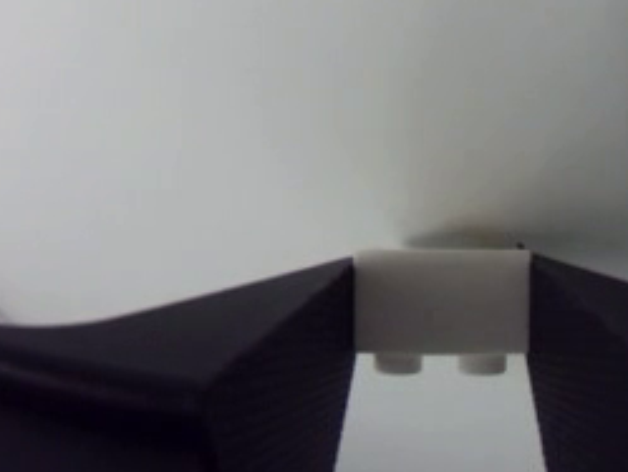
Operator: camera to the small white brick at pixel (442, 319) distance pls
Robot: It's roughly 10 centimeters from the lens.
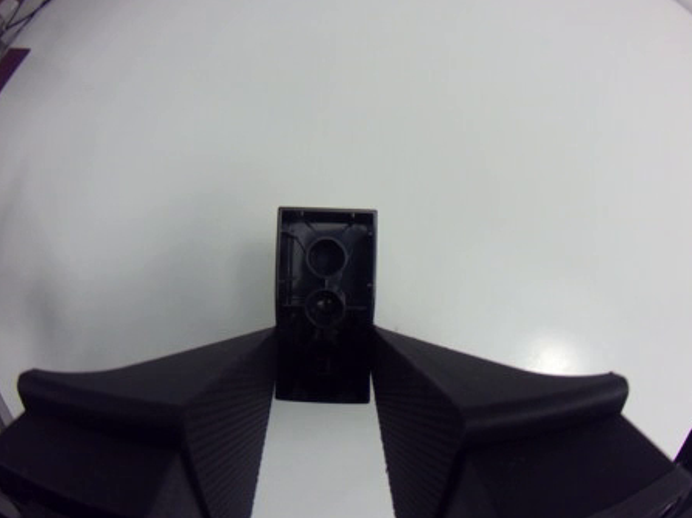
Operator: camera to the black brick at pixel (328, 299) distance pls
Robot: It's roughly 11 centimeters from the lens.
